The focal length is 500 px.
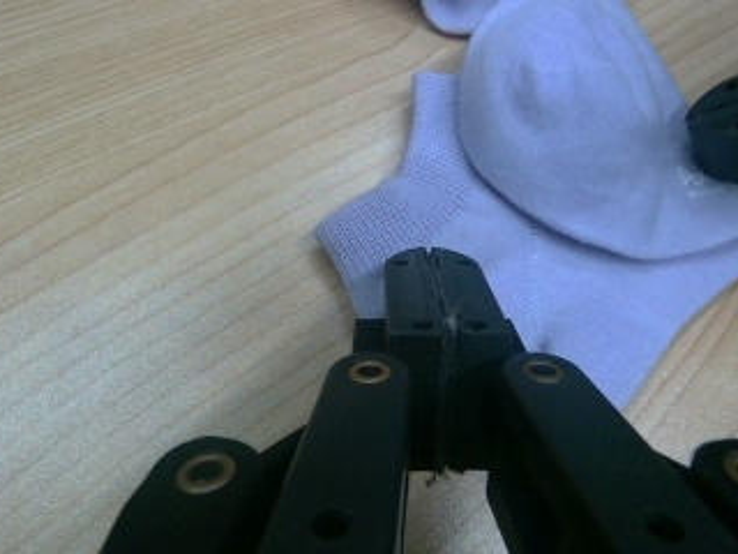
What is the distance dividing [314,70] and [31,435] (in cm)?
11.2

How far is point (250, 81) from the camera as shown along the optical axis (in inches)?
5.48

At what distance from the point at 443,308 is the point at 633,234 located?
5.5 cm

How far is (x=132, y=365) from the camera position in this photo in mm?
104

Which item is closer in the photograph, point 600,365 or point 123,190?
point 600,365

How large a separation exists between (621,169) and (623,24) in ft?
0.189

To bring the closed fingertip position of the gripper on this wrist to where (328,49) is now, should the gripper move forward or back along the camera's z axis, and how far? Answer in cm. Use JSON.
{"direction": "forward", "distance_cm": 3.5}

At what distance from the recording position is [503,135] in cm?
11.1

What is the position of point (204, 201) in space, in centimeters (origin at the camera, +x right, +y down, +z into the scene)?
(-4.0, -1.8, 12.2)

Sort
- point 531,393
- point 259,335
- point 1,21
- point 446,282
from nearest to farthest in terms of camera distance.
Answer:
point 531,393 → point 446,282 → point 259,335 → point 1,21

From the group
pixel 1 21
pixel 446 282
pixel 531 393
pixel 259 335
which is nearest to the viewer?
pixel 531 393

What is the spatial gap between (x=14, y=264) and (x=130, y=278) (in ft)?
0.081

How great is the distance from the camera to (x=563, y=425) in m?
0.058

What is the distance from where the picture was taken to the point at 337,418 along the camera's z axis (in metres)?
0.062

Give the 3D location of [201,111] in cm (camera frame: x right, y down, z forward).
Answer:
(-4.4, -4.4, 13.3)

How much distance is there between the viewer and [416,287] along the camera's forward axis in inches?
3.42

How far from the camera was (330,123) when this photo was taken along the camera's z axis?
136mm

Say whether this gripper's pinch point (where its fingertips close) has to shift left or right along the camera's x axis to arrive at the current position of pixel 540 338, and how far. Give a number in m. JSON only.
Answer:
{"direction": "right", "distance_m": 0.022}

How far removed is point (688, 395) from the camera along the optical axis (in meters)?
0.113

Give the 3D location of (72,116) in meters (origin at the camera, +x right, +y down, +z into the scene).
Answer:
(-0.075, -0.041, 0.128)

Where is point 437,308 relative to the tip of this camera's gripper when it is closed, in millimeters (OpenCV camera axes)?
(-1, -3, -32)

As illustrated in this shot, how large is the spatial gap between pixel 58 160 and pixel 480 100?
102 mm

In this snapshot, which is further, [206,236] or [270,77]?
[270,77]

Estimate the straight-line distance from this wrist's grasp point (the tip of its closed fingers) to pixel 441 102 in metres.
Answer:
0.053

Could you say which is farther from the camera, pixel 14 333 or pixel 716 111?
pixel 716 111

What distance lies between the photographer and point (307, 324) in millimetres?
111
